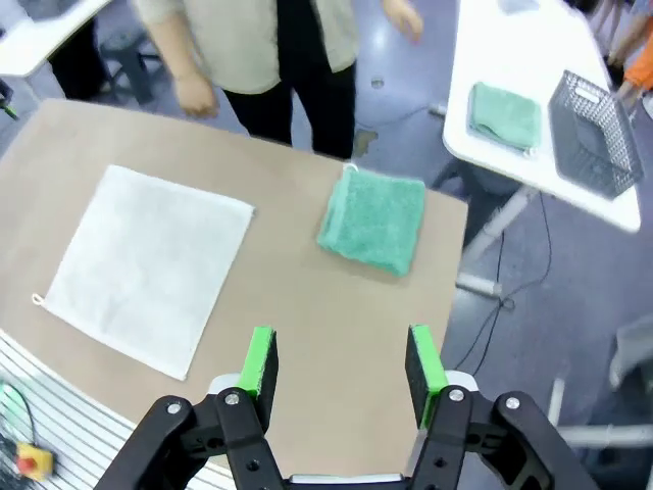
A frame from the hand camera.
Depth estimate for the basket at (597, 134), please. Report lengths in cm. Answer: 82.7 cm
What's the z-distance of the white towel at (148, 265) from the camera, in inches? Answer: 24.5 in
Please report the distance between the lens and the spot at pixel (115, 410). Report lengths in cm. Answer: 51.3 cm
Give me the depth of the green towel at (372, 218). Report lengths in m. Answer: 0.658 m
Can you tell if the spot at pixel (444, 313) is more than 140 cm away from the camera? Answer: no
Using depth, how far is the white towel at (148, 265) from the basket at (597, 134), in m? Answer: 1.183 m
